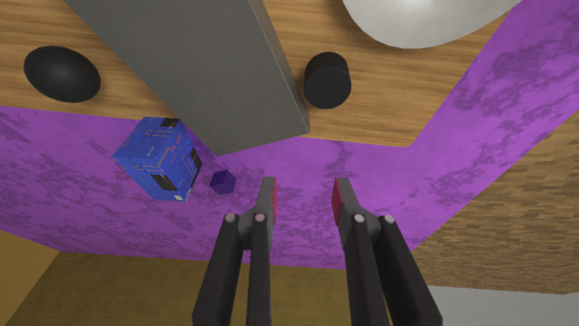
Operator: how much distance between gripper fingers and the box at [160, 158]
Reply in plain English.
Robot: The distance separating the box at [160, 158] from the fingertips is 21.0 centimeters.
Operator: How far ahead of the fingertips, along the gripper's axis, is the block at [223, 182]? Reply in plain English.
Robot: Looking down the gripper's axis, the fingertips are behind the block at [223, 182] by 17.0 centimeters.
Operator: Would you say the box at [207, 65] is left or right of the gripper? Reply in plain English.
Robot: The side of the gripper that the box at [207, 65] is on is the left.
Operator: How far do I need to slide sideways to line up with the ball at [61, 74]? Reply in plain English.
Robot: The horizontal offset in the image from the tool tip to the ball at [61, 74] is 23.4 centimeters left.
